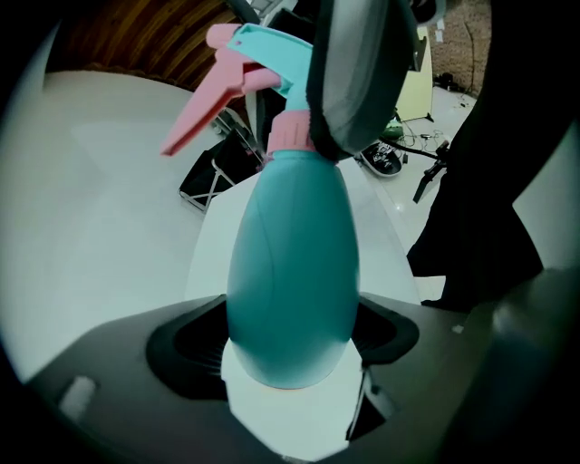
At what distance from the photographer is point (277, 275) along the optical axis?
7.4 cm

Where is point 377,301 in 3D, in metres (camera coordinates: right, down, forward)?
(0.061, 0.050, 0.079)

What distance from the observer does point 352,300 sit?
8.0 cm

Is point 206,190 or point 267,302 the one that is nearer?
point 267,302

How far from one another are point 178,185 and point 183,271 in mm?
815

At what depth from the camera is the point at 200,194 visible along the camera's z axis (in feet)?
3.59

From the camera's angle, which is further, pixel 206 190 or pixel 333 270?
pixel 206 190

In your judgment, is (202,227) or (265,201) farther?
(202,227)

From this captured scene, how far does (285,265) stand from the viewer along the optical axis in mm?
73

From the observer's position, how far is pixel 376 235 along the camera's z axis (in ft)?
0.77

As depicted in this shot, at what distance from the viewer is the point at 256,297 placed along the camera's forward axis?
77 millimetres

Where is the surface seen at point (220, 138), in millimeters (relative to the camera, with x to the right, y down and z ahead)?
(-1130, -1493, 1838)

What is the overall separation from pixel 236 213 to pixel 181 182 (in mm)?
1173

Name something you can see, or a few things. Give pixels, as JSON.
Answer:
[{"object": "pink collar", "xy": [292, 130]}, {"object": "pink trigger", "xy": [204, 109]}]

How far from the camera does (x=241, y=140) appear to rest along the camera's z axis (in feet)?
4.81

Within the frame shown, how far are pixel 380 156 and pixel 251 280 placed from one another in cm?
162.9

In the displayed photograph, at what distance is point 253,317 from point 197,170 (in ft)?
5.44

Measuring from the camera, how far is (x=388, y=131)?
1147 mm
